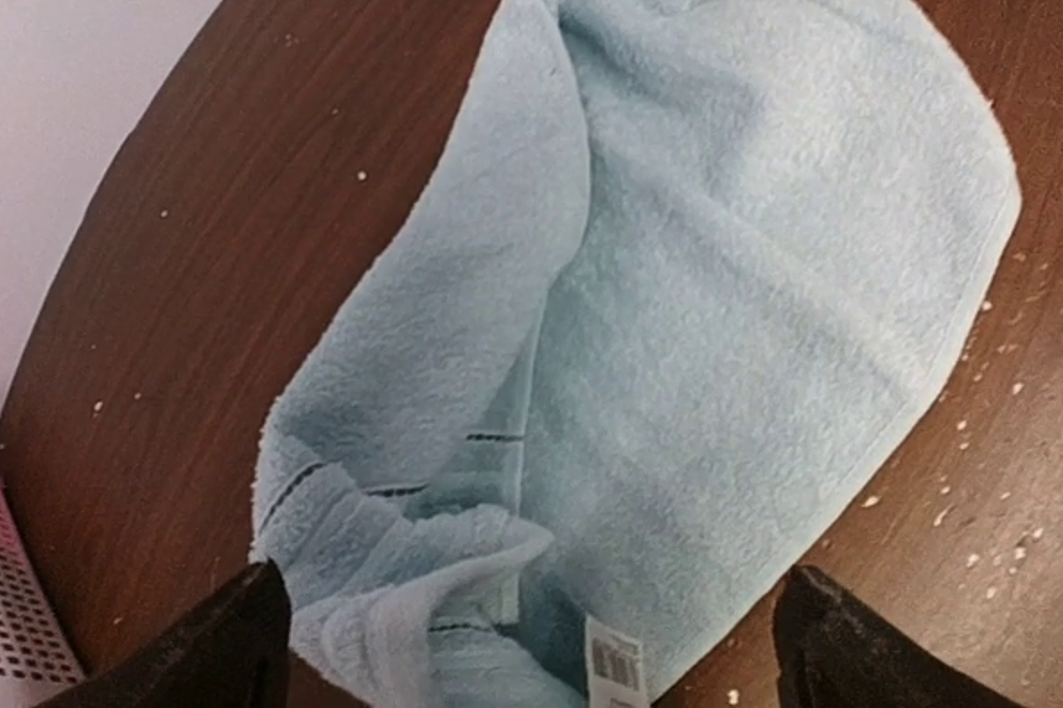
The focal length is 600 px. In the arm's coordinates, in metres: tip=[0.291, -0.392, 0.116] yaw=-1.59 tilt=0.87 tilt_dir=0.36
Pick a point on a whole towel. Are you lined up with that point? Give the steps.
Whole towel: pixel (679, 286)
Spot straight below the gripper: (654, 563)
Offset right in the picture ≈ 0.013 m
Offset up in the picture ≈ 0.090 m
Picture right, in the arm's axes = (cos(yaw), sin(yaw)) = (cos(-1.59), sin(-1.59)) = (-0.019, -1.000)
Picture up, in the arm's axes = (-sin(yaw), cos(yaw)) = (1.000, -0.019)
Move = offset right * picture right + offset up * picture up = 0.013 * (-0.019, -1.000) + 0.090 * (1.000, -0.019) = (0.090, -0.015) m
New position = tip + move = (0.291, -0.392) + (0.090, -0.015) = (0.381, -0.407) m
Length of the move = sqrt(0.090^2 + (-0.015)^2) = 0.091 m
Lined up (within 0.02 m)? 0.091 >= 0.02, so no
